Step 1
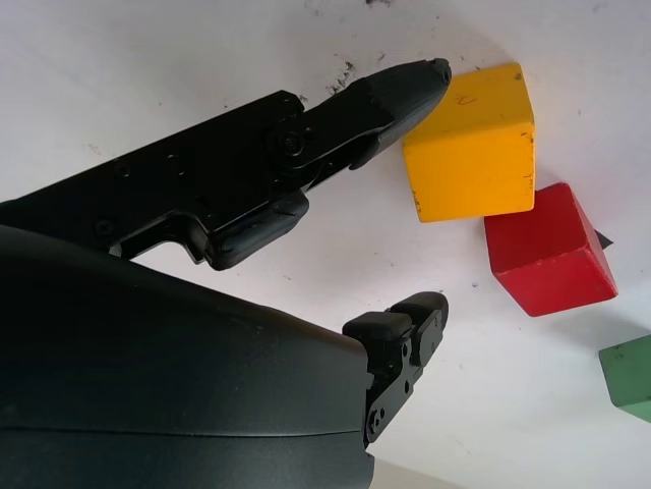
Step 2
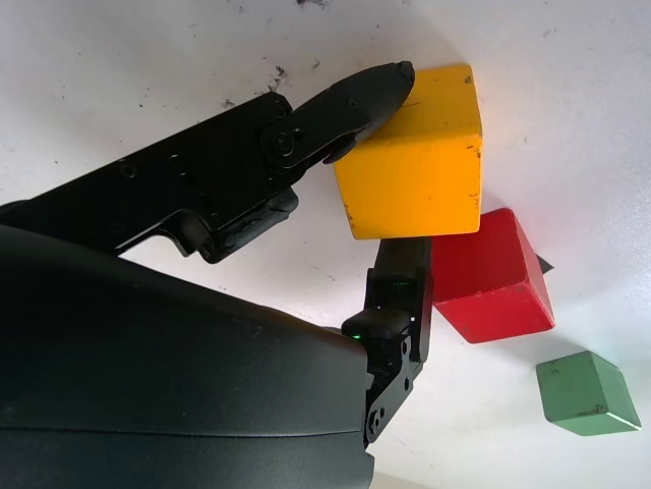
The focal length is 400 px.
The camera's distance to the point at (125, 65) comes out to seventeen centimetres.
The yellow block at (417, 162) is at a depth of thirteen centimetres.
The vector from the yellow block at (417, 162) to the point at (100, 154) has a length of seventeen centimetres.
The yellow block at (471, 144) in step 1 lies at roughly fifteen centimetres from the camera.
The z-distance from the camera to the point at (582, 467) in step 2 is fifty-two centimetres.
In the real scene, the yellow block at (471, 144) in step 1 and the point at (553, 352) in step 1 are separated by twenty-six centimetres, point to point.
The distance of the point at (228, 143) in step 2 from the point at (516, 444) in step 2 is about fifty-three centimetres.
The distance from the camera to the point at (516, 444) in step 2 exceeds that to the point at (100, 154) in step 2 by twenty-seven centimetres.
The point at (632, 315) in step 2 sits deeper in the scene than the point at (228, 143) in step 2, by seventeen centimetres.
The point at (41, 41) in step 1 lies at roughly twenty centimetres from the camera.
